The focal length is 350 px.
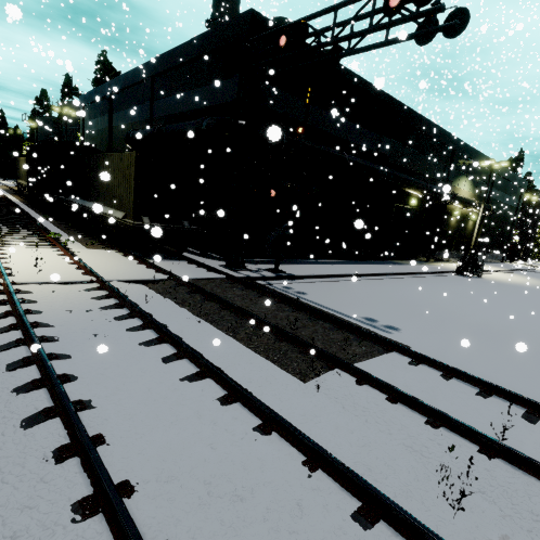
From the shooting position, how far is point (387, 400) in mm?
5714

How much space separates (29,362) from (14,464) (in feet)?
7.31

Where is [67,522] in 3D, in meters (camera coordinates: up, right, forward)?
(-2.22, -1.76, 3.05)

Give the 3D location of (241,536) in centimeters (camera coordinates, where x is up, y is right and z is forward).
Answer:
(-242, -25, 301)

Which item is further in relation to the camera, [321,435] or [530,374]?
[530,374]

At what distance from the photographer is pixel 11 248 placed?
40.1 feet

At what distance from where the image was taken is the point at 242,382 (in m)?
5.71

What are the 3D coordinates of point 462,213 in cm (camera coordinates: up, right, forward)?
(567, 1964, 3421)

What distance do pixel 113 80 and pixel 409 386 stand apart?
108 ft

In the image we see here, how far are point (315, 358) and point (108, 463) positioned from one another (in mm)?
4410

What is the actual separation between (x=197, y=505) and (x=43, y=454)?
1819 millimetres

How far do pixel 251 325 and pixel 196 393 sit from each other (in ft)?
11.4

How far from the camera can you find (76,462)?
369cm

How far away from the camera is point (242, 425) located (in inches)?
182

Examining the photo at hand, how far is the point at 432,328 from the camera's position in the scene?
1095cm

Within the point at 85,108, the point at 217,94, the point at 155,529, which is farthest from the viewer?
the point at 85,108

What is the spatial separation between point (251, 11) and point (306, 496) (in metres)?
18.2

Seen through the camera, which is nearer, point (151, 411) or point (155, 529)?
point (155, 529)

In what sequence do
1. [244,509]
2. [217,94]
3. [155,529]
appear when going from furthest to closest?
[217,94] > [244,509] > [155,529]

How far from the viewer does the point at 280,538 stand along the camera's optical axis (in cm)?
302

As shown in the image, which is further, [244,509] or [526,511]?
[526,511]

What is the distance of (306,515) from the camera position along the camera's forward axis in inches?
129

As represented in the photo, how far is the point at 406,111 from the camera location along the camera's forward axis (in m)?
24.1
